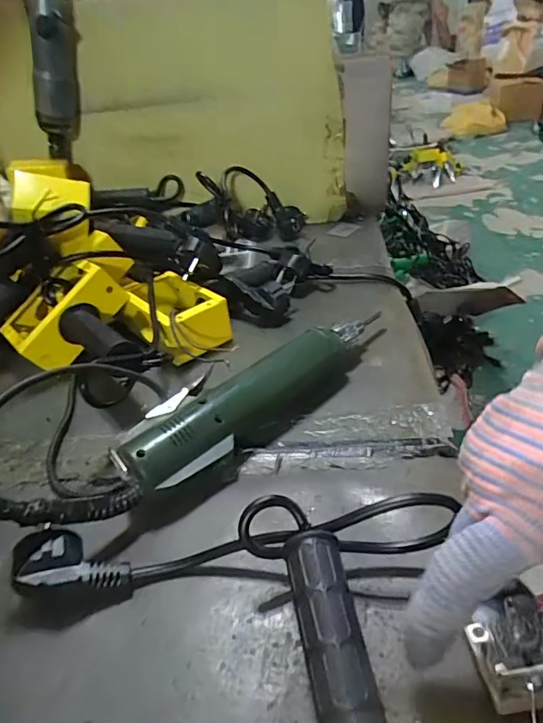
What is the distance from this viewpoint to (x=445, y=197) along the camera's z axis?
8.809 feet

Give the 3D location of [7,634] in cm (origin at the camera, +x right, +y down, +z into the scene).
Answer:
(-13.7, 14.2, 25.0)

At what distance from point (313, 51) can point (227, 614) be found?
58.5cm

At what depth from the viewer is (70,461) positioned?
0.346 metres

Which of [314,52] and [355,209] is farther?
[355,209]

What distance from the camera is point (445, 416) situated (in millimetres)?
1381

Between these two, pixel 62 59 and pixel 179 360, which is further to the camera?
pixel 62 59

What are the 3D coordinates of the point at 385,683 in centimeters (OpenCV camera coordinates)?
(5.1, 14.3, 21.5)

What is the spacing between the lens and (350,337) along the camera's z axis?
39.6cm

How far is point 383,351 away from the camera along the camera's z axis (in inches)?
16.43

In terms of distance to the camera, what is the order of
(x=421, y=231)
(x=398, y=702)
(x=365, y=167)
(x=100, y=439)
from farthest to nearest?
(x=421, y=231)
(x=365, y=167)
(x=100, y=439)
(x=398, y=702)

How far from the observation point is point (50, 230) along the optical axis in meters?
0.417

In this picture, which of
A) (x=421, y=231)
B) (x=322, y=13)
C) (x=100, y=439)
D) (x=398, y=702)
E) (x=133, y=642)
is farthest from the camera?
(x=421, y=231)

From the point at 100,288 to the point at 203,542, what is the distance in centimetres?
24.7

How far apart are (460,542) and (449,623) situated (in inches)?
1.19

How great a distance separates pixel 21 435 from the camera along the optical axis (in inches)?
14.82

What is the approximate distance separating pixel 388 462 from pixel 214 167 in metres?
0.456

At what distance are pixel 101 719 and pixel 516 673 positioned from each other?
0.585 ft

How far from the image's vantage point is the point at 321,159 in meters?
0.603

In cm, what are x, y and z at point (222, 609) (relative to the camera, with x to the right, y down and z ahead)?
(-2.6, 12.8, 24.9)

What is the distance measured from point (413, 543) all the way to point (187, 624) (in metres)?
0.123

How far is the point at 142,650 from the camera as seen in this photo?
23.8 cm

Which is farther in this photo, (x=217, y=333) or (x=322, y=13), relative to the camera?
(x=322, y=13)
